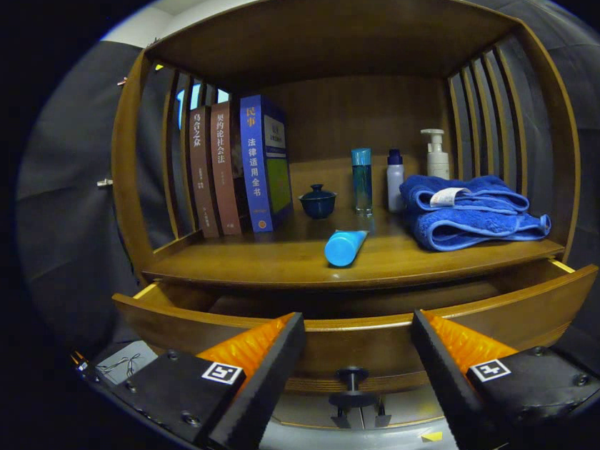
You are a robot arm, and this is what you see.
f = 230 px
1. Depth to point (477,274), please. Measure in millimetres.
164 millimeters.
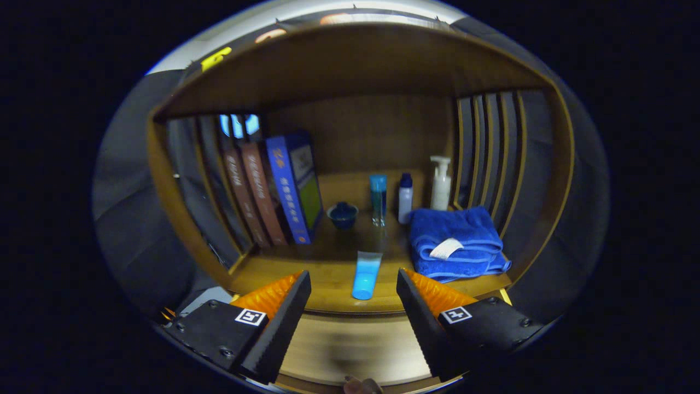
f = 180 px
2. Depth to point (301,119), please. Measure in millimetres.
409 millimeters.
